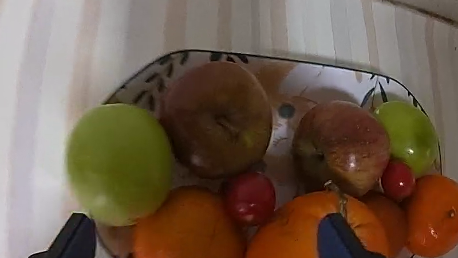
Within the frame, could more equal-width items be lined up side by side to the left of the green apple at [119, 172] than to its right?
No.

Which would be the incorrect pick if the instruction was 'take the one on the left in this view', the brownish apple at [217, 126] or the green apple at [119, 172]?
The brownish apple.

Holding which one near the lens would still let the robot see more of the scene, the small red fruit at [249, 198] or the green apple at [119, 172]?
The small red fruit.

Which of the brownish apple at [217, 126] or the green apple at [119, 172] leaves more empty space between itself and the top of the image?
The green apple.

